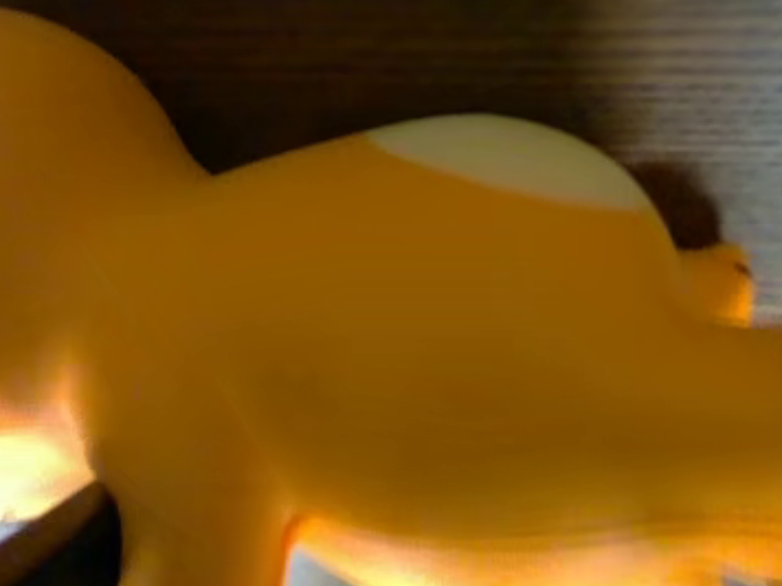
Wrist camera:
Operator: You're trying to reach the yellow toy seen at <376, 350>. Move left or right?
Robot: Horizontally, the yellow toy seen at <376, 350> is offset from the gripper to the left.
